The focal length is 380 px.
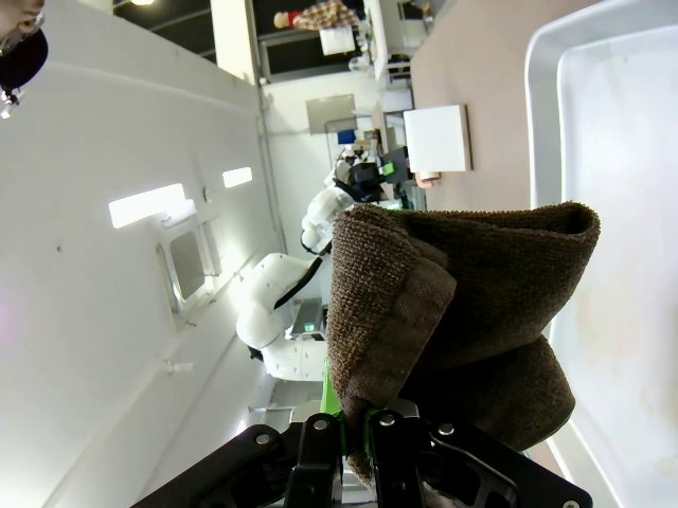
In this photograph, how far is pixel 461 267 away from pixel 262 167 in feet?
19.415

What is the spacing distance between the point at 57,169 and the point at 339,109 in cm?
469.0

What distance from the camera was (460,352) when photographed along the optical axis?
0.116 meters

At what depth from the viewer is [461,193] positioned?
0.685 metres

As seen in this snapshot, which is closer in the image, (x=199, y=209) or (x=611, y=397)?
(x=611, y=397)

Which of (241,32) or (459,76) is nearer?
(459,76)

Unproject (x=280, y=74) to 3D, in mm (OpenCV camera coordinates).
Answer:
(-949, -3048, 5660)

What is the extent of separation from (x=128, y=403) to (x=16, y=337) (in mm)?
980

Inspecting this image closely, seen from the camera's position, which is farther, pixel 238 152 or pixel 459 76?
pixel 238 152

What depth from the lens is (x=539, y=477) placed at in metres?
0.070

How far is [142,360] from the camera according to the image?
239.5cm

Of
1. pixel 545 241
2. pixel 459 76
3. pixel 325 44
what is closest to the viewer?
pixel 545 241

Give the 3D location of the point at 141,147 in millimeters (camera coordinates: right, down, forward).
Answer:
(-1553, -914, 2669)

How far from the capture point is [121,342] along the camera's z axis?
219.4 centimetres

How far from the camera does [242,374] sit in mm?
4090

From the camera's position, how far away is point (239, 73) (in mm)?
5092

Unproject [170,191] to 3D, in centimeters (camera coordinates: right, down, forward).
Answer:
(-146.3, -63.1, 308.5)

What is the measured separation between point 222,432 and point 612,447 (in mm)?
3714

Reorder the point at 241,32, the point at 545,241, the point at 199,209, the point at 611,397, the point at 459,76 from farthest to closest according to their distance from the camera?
1. the point at 241,32
2. the point at 199,209
3. the point at 459,76
4. the point at 611,397
5. the point at 545,241

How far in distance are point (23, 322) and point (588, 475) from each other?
82.84 inches

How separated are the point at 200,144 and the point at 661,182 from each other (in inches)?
163.00

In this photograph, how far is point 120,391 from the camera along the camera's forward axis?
2084 mm

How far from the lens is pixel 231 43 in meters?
4.939
